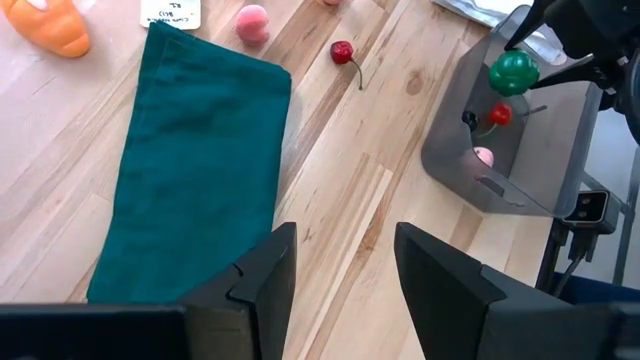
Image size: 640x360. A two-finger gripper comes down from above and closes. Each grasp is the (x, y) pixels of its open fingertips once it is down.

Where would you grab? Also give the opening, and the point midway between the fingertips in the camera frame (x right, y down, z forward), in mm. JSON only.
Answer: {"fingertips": [[479, 105], [509, 124]], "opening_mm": 51, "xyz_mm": [217, -85, 404]}

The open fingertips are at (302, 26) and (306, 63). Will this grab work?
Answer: No

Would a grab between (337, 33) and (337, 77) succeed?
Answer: Yes

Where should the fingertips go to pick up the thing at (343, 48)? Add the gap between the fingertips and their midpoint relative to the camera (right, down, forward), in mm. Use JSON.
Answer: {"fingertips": [[338, 37], [342, 73]], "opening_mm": 41, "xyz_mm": [20, -135, 341]}

